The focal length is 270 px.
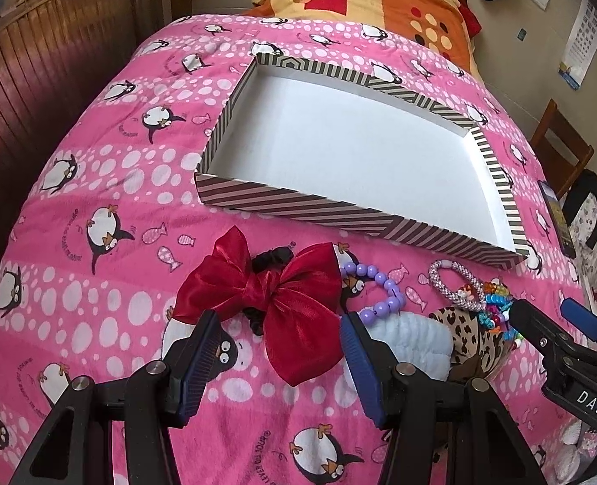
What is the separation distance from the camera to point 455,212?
256 millimetres

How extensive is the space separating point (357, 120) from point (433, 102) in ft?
0.435

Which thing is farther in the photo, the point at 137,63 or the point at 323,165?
the point at 137,63

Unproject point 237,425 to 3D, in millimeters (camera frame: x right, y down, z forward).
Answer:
(-37, 115, 136)

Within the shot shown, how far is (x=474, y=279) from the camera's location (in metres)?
0.205

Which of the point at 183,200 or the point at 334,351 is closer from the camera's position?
the point at 334,351

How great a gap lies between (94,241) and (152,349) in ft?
0.337

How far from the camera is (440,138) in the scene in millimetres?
319

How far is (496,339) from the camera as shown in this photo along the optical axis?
161 millimetres

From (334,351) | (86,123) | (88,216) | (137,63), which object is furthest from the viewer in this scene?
(137,63)

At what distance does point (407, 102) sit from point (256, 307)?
0.336m

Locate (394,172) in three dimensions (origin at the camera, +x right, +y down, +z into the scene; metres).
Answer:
(0.101, -0.074, 0.261)

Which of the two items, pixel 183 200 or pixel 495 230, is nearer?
pixel 183 200

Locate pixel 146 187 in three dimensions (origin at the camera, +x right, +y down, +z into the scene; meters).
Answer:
(-0.128, -0.049, 0.198)

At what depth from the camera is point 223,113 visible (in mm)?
208

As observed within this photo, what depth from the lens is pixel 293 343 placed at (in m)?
0.138

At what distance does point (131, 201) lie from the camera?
0.625 feet

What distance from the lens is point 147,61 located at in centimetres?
28.4

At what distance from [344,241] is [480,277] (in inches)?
6.08

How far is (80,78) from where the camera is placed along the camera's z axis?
31.4 centimetres

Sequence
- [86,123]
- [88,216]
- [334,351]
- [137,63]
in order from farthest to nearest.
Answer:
[137,63] → [86,123] → [88,216] → [334,351]

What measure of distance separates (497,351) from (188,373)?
217 millimetres

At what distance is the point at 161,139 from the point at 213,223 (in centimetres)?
11.4
